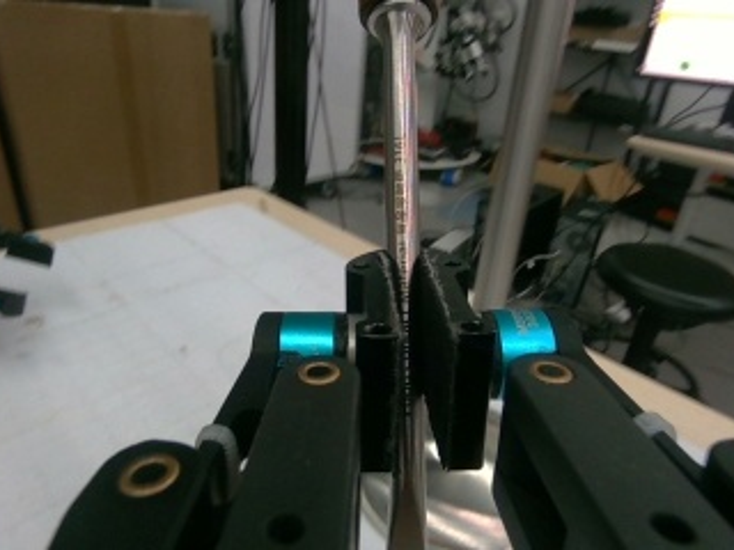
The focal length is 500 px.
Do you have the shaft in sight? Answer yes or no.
yes

